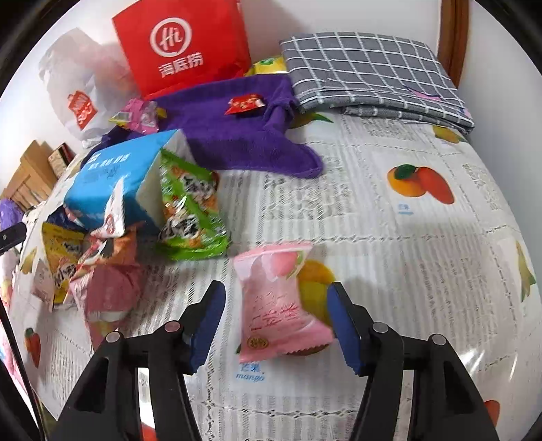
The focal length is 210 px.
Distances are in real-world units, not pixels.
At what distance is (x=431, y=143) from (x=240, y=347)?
1.021 feet

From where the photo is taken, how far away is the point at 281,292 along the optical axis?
0.386ft

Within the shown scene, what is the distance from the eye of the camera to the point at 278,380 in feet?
0.33

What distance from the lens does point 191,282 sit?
0.15 m

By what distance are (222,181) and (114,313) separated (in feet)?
0.50

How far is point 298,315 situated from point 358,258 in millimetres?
63

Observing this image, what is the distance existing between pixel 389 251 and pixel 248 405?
0.471 feet

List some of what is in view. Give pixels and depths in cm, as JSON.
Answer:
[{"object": "fruit-print tablecloth", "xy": [392, 244], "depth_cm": 14.2}, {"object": "purple towel", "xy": [231, 137], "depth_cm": 18.7}, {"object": "green seaweed packet", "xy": [189, 210], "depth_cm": 13.9}, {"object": "folded grey check cloth", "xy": [371, 72], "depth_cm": 26.9}, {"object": "blue tissue pack", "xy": [115, 177], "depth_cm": 14.5}, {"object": "pink peach packet", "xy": [278, 300], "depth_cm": 11.4}]

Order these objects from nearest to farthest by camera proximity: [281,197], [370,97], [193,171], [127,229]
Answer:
[127,229], [193,171], [281,197], [370,97]

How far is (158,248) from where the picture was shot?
0.15m

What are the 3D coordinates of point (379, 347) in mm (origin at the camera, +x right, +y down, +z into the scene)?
(39, 45, 60)

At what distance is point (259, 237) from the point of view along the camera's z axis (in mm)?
162

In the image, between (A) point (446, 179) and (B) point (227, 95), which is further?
(B) point (227, 95)

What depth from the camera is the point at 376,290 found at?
0.410ft

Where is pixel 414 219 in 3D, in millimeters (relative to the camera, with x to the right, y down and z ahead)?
(122, -3, 152)

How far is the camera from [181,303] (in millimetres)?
137

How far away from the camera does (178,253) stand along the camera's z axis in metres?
0.15

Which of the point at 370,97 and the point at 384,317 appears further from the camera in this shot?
the point at 370,97
